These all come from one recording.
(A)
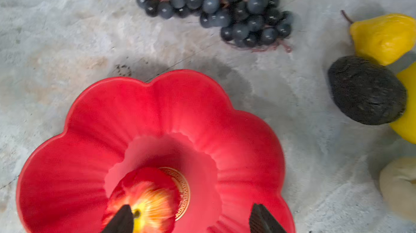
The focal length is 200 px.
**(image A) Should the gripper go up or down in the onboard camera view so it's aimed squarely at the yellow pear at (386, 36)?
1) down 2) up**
2)

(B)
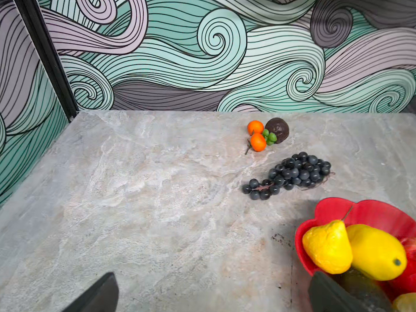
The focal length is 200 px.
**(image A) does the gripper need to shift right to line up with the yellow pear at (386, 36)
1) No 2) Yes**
2)

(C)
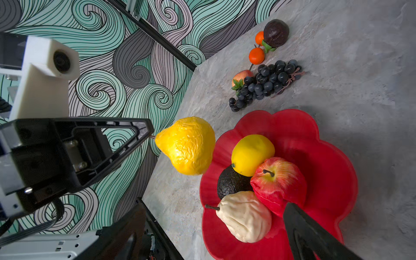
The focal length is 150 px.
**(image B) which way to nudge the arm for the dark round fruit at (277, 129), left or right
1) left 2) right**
2)

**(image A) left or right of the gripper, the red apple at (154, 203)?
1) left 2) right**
1)

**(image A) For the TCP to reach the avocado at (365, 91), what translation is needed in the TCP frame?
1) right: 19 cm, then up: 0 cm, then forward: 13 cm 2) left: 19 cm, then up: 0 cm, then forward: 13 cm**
1)

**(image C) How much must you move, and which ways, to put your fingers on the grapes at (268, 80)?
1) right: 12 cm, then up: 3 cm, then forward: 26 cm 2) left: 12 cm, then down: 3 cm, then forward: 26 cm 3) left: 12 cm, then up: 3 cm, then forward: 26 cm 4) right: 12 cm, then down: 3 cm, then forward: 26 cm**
1)

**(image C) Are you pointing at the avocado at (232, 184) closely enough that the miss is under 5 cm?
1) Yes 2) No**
2)

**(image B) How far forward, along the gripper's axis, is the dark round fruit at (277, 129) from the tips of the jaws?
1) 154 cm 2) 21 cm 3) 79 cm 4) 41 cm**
4)

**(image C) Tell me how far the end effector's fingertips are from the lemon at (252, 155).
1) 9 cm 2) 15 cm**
2)

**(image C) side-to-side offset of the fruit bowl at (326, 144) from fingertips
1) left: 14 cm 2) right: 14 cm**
2)

